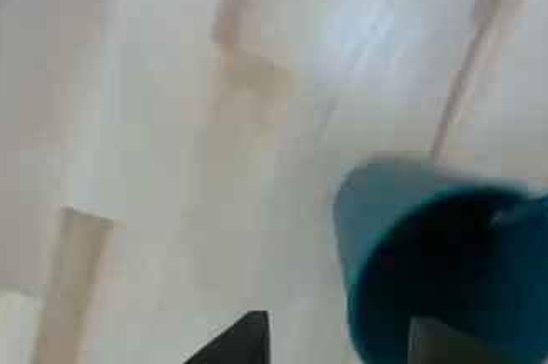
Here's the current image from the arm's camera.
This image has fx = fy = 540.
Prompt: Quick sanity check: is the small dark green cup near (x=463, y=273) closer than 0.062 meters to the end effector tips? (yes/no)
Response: No

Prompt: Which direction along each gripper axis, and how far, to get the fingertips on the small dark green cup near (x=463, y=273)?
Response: 0.068 meters right, 0.043 meters down and 0.132 meters forward

